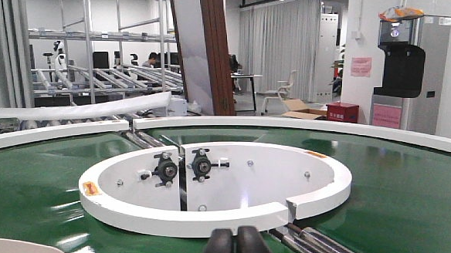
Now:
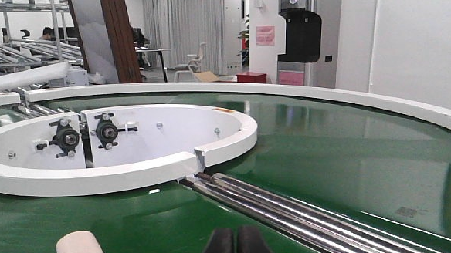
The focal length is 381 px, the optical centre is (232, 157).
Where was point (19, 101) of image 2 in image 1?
[128, 128]
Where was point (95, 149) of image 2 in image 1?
[189, 180]
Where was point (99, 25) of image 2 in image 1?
[201, 58]
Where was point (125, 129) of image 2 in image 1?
[218, 165]
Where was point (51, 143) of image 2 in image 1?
[153, 173]
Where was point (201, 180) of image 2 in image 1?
[291, 233]
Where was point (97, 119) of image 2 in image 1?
[194, 154]
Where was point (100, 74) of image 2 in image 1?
[197, 103]
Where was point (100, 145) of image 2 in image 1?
[194, 177]
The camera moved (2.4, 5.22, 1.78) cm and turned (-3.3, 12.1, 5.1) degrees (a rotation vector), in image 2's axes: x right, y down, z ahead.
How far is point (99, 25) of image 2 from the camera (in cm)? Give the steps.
Same point in image 1: (201, 58)
Lens distortion: small
Without the rotation = (201, 58) rotated by (3.3, -12.1, -5.1) degrees = (106, 36)
Parallax in y = 36 − 25 = 11 px
Pixels from centre = 36 − 157 = -121 px
Depth = (focal length × move down − pixels from centre × move ahead) ÷ parallax = (381 × 5.22 − (-121) × 1.78) ÷ 11 = (1988.82 − (-215.38)) ÷ 11 = 2204.2 ÷ 11 = 200.4 cm
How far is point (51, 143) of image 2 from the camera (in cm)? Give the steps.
Same point in image 1: (153, 173)
Lens distortion: small
Without the rotation = (153, 173) rotated by (3.3, -12.1, -5.1) degrees = (65, 163)
Parallax in y = 163 − 143 = 20 px
Pixels from centre = 163 − 157 = 6 px
Depth = (focal length × move down − pixels from centre × move ahead) ÷ parallax = (381 × 5.22 − 6 × 1.78) ÷ 20 = (1988.82 − 10.68) ÷ 20 = 1978.14 ÷ 20 = 98.9 cm
